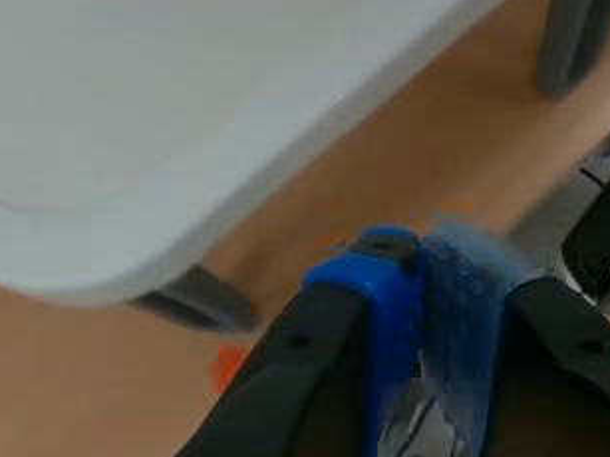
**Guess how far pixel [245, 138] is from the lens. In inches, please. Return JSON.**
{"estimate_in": 9.5}

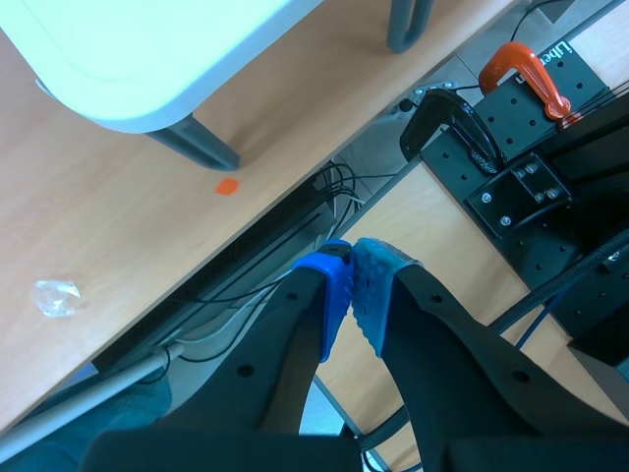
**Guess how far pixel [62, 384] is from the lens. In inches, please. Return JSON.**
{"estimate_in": 18.9}

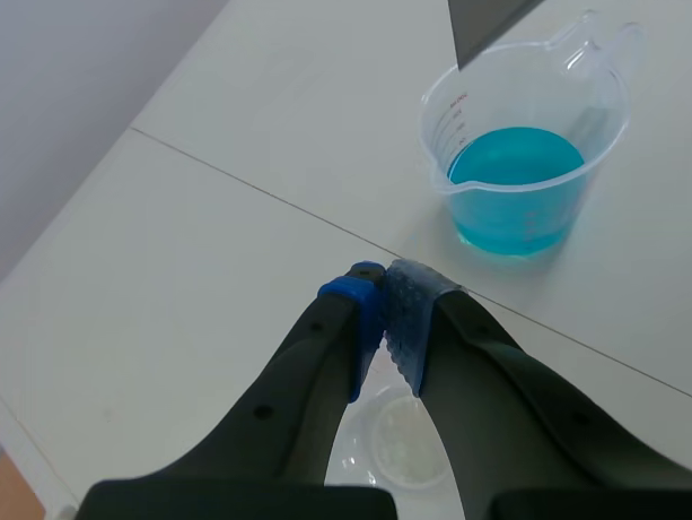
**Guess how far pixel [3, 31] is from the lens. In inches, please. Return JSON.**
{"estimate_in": 18.5}

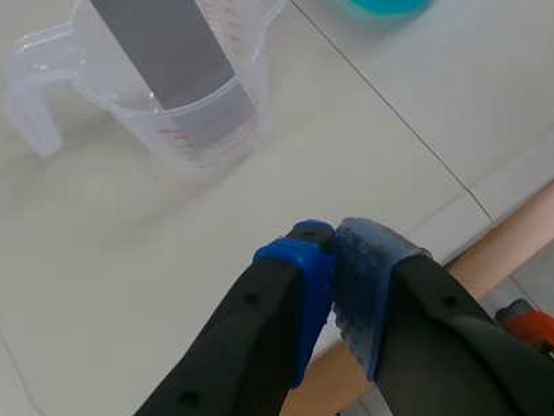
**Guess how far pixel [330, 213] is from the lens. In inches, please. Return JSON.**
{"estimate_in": 11.5}

